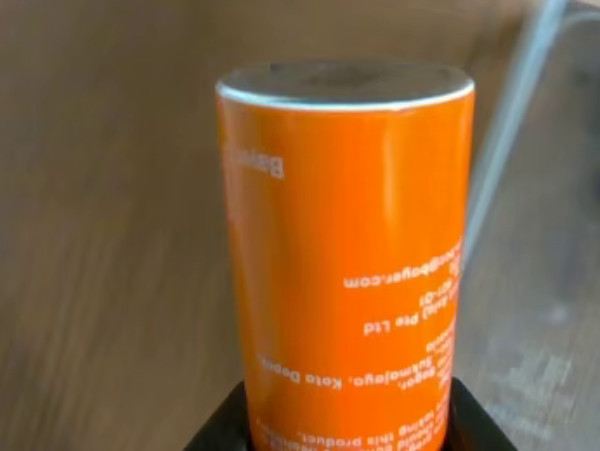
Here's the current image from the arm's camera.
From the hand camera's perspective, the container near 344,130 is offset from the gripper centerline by 2.2 inches up.
